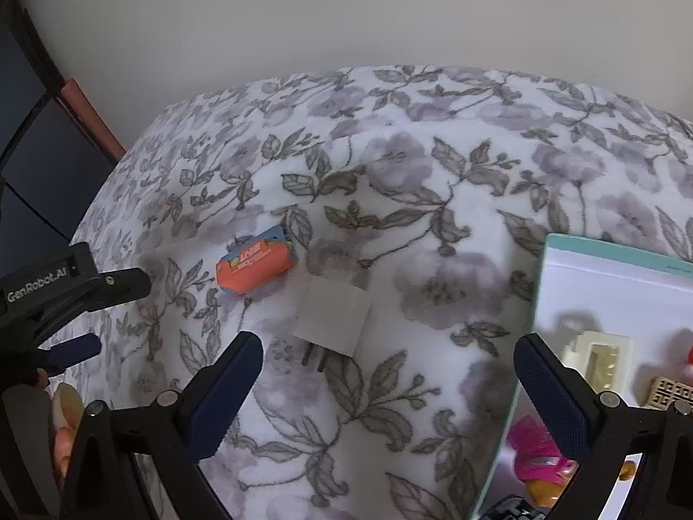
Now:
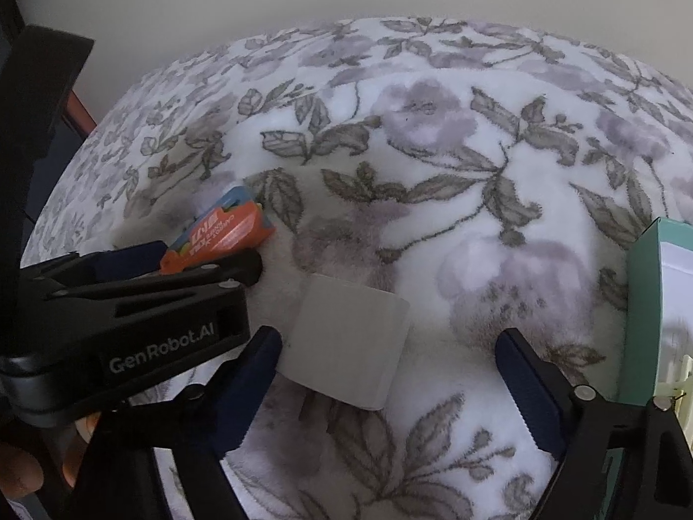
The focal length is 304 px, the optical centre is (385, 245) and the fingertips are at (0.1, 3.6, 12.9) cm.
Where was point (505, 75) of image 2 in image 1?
[461, 124]
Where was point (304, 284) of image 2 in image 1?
[312, 282]
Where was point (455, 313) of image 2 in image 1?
[404, 300]
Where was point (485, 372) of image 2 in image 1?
[421, 336]
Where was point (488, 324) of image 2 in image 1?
[424, 306]
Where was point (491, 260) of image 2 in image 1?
[430, 266]
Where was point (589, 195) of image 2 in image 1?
[512, 218]
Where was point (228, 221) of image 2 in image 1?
[269, 251]
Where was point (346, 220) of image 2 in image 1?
[339, 241]
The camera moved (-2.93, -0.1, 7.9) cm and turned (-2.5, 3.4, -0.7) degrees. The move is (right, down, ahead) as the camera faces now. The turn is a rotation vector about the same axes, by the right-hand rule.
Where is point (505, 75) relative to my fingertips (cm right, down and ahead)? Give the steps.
Same point in image 1: (461, 124)
Lens distortion: too large to triangulate
Depth: about 18.3 cm
Right of the camera: about 8.7 cm
Down from the camera: about -12.3 cm
From the fingertips = (right, down, depth) - fingertips = (8.7, -12.3, 18.3) - (0.1, 3.6, 12.9) = (8.6, -15.9, 5.4) cm
If I closed now, would that point be between the fingertips? no
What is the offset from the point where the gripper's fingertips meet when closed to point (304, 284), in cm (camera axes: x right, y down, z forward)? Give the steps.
Same point in image 1: (312, 282)
Lens distortion: small
With the camera's turn undone = (312, 282) rotated by (2.5, -3.4, 0.7) degrees = (293, 268)
Disparity in y = 268 - 284 = -16 px
Pixels from centre = 268 - 245 = 23 px
Depth = (focal length * move down - pixels from centre * move ahead) / disparity = (304 * (-0.1) - 23 * 7.9) / (-16) = (-30.4 - 181.7) / (-16) = -212.1 / (-16) = 13.3 cm
Right of the camera = (x - centre x) * depth / focal length = (304 - 385) * 13.3 / 304 = -3.5 cm
Down from the camera = (y - centre y) * depth / focal length = (284 - 245) * 13.3 / 304 = 1.7 cm
From the fingertips = (right, down, depth) - fingertips = (-3.5, 1.7, 13.3) - (0.1, 3.6, 12.9) = (-3.6, -1.9, 0.4) cm
If I closed now, would that point be between the fingertips? maybe
